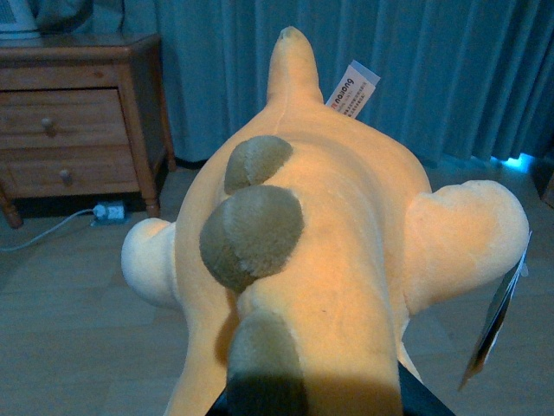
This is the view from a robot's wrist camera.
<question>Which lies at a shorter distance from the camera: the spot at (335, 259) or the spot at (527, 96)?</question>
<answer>The spot at (335, 259) is the nearer one.</answer>
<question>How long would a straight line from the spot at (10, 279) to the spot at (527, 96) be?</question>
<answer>About 1.777 metres apart.</answer>
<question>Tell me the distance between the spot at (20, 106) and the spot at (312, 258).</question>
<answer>Around 1.114 metres.</answer>
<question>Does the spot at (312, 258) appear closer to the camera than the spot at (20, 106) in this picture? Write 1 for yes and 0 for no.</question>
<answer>1</answer>
